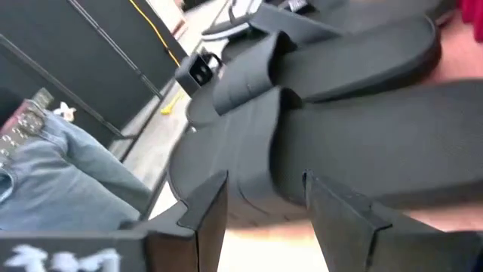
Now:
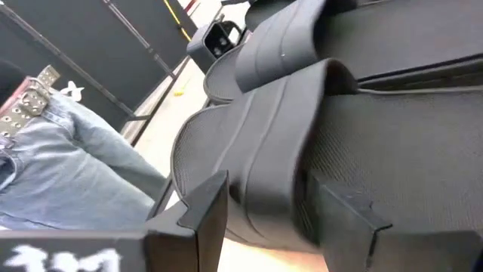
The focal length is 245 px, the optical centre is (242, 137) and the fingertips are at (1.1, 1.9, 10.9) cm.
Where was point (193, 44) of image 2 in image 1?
[180, 72]
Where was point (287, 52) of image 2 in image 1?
[251, 83]
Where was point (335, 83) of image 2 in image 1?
[287, 102]
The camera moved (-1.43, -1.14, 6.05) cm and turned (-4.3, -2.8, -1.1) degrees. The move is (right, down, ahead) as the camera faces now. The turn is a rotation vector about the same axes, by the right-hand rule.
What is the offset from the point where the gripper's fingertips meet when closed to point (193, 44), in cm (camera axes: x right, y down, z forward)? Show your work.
Same point in image 1: (180, 72)
Lens distortion: small
Without the rotation = (180, 72) rotated by (4.3, 2.8, 1.1) degrees = (193, 52)
Disparity in y = 52 - 44 = 8 px, too small to triangulate
Estimated depth: about 28.5 cm
Right of the camera = (x - centre x) * depth / focal length = (193 - 242) * 28.5 / 245 = -5.7 cm
Down from the camera = (y - centre y) * depth / focal length = (44 - 137) * 28.5 / 245 = -10.8 cm
Offset = (right, down, depth) - fingertips = (-5.7, -10.8, 28.5) - (1.1, 1.9, 10.9) = (-6.8, -12.7, 17.6) cm
If I closed now, would that point be between the fingertips? no
